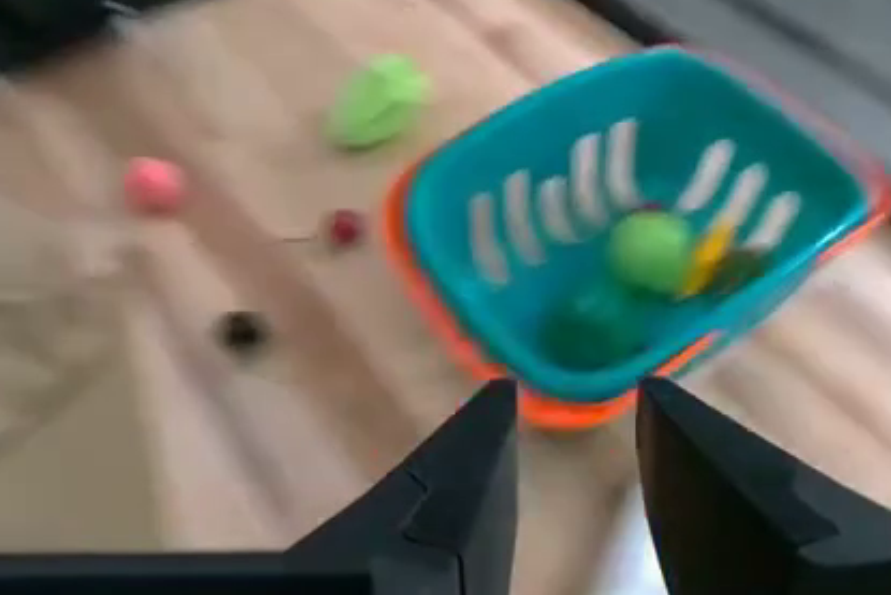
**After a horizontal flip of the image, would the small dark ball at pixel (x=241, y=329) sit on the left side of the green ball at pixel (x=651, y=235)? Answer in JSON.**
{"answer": "no"}

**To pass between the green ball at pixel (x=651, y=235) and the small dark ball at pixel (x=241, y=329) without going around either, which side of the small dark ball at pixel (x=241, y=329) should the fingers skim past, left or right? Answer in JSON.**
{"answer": "right"}

